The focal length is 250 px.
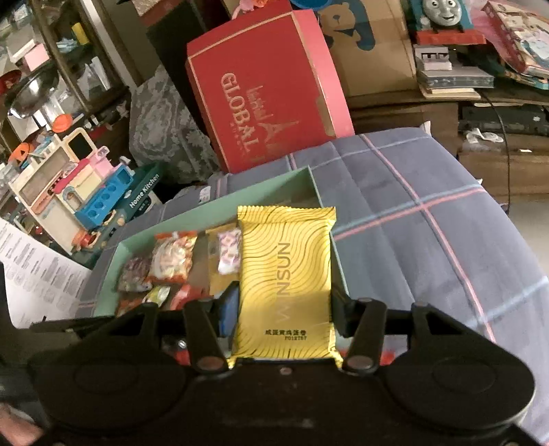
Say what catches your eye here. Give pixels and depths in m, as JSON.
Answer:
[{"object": "plaid blanket", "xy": [429, 220], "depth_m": 0.285}, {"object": "red GLOBAL box", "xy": [268, 93], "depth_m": 0.510}, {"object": "long yellow snack packet", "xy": [285, 271], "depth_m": 0.138}]

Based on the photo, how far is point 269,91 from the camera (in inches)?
20.00

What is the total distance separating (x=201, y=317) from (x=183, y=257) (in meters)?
0.31

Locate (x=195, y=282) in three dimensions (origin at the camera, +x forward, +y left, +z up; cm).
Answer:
(35.2, 13.1, -8.3)

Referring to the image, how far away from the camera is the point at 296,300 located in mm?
129

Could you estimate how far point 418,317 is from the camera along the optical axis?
0.07 meters

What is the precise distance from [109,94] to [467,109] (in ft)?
5.04

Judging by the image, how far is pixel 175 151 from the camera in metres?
0.96

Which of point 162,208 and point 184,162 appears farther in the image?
point 184,162

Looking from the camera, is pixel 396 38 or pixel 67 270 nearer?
pixel 396 38

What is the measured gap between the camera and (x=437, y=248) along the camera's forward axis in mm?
256

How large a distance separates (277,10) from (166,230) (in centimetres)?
50.6

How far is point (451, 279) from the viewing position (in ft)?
0.74

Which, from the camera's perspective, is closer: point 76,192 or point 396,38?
point 396,38

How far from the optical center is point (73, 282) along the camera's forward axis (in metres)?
0.55

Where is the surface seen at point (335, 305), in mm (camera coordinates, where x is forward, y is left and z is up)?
(116, -25, -38)

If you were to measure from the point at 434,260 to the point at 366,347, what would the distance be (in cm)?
23.7

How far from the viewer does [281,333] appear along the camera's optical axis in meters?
0.12
